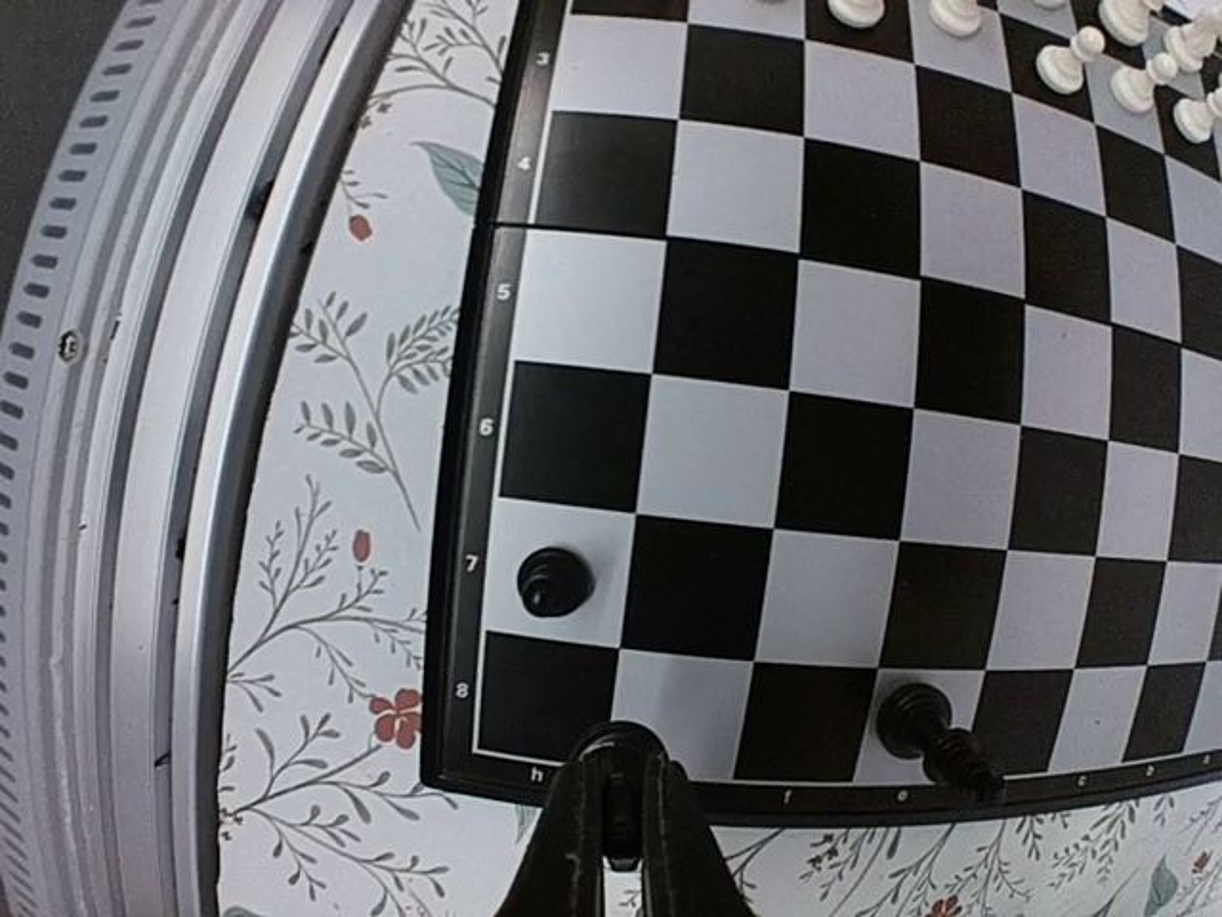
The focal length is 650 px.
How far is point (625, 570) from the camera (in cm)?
14.5
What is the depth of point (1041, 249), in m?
0.142
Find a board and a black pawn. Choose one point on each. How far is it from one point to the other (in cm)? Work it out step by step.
Board: pixel (764, 344), depth ≈ 14.4 cm
Black pawn: pixel (552, 581), depth ≈ 13.8 cm
Offset in the image plane ≈ 7.0 cm
Depth offset = 14.4 - 13.8 = 0.6 cm
Straight-line distance = sqrt(offset in the image plane^2 + depth offset^2) = sqrt(7.0^2 + 0.6^2) = 7.0 cm
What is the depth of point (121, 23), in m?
0.166
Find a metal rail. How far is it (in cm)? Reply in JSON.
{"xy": [172, 478], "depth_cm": 16.5}
